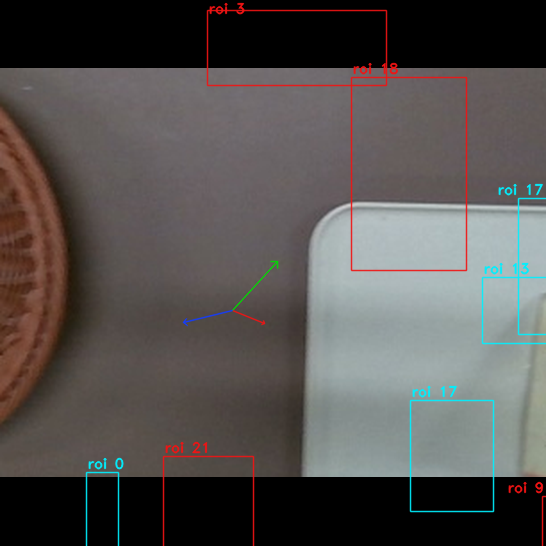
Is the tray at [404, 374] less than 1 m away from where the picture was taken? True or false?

true

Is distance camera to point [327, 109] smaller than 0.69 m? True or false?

true

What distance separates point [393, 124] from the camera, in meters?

around 0.493 m

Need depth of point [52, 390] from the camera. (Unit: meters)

around 0.521 m

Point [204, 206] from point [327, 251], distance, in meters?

around 0.095 m

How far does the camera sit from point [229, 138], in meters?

around 0.495 m

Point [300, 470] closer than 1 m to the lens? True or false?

true

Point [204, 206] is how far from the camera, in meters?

around 0.502 m

